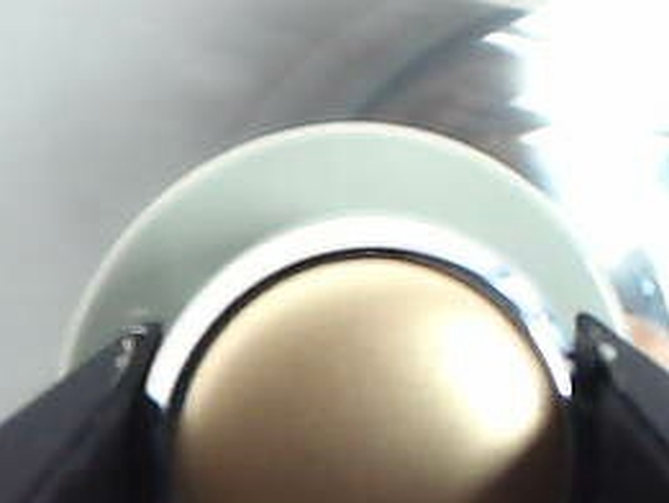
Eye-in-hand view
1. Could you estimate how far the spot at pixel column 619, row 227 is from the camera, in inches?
It's 7.8 in away.
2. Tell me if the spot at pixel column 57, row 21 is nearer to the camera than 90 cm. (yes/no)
yes
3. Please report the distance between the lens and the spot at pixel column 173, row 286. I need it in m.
Around 0.129 m.
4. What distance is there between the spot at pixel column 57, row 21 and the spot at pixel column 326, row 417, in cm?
roughly 38.2 cm
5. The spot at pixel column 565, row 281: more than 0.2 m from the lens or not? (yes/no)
no
